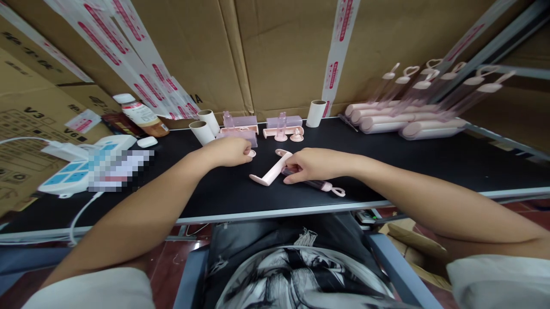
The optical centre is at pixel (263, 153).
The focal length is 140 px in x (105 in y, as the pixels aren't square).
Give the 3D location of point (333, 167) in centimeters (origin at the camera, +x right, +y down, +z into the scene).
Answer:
(11.1, 2.9, 21.4)

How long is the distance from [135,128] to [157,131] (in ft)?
0.264

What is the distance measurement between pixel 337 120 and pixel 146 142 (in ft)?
2.065

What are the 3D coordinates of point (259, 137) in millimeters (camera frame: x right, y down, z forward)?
(-11, -68, 422)

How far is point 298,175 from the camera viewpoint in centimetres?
25.7

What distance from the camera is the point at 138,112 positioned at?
0.377 m

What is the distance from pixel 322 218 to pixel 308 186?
0.859 ft

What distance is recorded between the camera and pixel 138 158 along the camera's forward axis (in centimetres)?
36.9

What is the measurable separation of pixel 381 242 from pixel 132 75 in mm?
862

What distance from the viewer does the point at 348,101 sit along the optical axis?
457 mm

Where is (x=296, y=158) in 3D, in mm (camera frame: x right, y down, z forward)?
(63, 12, 259)

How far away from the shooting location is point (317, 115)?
41.4 cm

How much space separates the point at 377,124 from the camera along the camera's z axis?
0.379 meters

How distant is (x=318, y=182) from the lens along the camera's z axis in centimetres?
27.9

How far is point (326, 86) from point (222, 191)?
0.489 m

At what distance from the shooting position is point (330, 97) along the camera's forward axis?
17.40 inches

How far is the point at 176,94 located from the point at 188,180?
0.354 metres

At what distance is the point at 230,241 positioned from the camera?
1.299 ft
